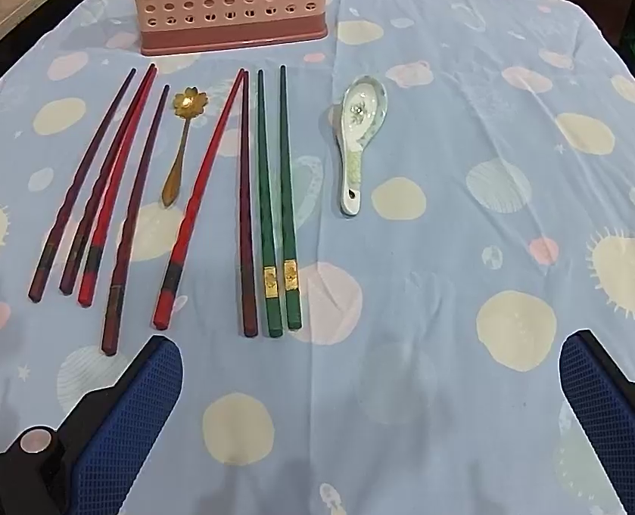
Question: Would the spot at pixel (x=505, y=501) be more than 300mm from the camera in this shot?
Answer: Nope

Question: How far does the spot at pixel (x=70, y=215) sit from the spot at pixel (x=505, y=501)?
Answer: 303mm

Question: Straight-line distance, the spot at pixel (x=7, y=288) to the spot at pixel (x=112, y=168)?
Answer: 115mm

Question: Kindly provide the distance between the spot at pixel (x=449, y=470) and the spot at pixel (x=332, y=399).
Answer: 63mm

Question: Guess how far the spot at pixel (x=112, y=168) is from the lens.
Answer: 311mm

